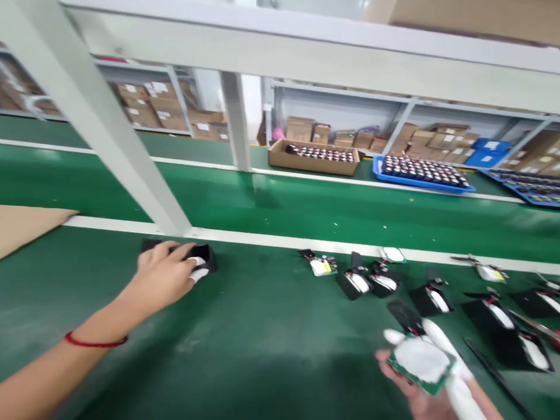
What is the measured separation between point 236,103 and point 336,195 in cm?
50.3

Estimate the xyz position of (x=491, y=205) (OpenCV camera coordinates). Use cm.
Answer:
(83.8, -2.1, 59.8)

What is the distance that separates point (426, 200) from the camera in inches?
24.29

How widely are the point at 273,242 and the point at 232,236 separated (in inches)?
4.09

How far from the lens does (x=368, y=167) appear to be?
84.9 cm

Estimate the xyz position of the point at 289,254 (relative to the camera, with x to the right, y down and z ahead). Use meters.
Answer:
(0.023, 0.134, 0.416)

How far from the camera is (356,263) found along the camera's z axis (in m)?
0.324

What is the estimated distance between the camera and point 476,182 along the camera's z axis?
76.3cm

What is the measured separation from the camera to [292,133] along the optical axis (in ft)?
9.859

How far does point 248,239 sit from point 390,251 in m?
0.341

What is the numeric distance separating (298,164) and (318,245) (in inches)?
20.75

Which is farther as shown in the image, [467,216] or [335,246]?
[467,216]

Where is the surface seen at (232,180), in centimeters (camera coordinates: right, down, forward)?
(-17.3, -14.7, 72.7)

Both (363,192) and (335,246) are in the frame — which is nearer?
(335,246)

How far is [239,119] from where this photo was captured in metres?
0.622

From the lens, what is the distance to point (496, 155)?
8.142 ft

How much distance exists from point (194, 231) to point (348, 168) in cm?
65.5

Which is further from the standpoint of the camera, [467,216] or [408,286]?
[467,216]

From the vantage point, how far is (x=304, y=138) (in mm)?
3040

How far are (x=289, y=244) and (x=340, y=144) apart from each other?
3.017 m

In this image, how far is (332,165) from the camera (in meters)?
0.777
